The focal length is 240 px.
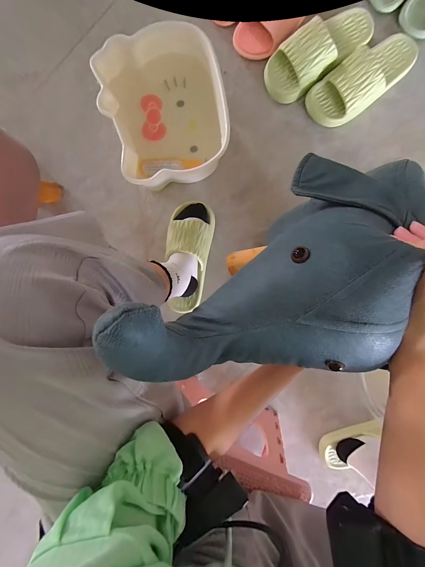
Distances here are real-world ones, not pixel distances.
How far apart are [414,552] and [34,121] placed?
0.864 meters

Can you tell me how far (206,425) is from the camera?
246 mm

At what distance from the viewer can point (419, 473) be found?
181mm

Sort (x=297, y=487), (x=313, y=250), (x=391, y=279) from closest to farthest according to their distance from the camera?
(x=391, y=279), (x=313, y=250), (x=297, y=487)

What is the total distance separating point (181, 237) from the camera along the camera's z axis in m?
0.497

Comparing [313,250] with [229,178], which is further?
[229,178]

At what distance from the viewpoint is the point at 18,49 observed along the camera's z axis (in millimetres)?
557

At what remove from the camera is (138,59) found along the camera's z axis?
1.572 ft

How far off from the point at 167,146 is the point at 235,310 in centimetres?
48.7

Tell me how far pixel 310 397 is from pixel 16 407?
1.979 feet

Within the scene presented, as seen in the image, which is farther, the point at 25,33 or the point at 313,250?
the point at 25,33

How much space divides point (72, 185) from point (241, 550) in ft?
2.282

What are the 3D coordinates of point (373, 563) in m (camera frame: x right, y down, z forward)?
(0.121, 0.210, 0.183)

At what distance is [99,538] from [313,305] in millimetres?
209

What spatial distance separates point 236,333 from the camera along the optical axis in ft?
0.623

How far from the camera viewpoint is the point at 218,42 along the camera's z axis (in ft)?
1.761

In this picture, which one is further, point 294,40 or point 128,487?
point 294,40

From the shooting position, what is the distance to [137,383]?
8.70 inches

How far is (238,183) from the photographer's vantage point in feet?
1.853

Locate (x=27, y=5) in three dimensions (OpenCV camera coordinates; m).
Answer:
(-0.423, -0.637, 0.557)

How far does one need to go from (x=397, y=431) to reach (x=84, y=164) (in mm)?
694

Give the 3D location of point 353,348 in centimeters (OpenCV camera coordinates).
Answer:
(10.3, 4.7, 17.7)

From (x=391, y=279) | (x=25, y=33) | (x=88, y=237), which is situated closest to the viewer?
(x=391, y=279)
